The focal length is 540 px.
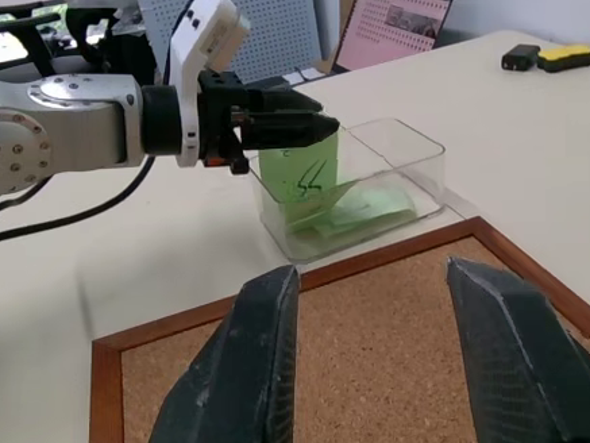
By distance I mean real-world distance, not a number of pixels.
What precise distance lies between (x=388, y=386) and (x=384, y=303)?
0.226 ft

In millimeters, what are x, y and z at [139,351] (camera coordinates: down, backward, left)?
(84, -344, 99)

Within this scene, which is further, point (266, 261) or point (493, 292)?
point (266, 261)

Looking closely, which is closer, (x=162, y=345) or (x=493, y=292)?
(x=493, y=292)

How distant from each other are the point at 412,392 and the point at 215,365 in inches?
9.17

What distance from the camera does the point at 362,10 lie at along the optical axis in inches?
41.15

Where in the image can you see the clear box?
[396, 164]

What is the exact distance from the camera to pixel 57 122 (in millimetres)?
323

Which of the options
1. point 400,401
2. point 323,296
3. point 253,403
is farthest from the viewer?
point 323,296

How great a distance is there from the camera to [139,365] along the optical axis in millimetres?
334

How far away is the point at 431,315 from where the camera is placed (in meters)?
0.324

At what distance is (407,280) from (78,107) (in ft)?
0.775

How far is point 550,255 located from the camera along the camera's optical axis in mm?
365

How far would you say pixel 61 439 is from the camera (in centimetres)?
30.4

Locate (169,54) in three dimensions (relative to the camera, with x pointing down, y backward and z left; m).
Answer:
(-0.115, -0.369, 0.086)

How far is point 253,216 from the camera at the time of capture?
0.481m

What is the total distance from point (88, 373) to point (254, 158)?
0.218 meters

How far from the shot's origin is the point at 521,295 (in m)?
0.075
